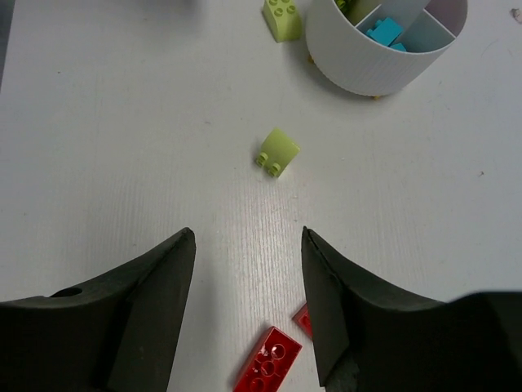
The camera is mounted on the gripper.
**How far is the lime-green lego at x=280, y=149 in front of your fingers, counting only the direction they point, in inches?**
5.8 inches

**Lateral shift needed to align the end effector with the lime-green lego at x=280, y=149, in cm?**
Right 2.3 centimetres

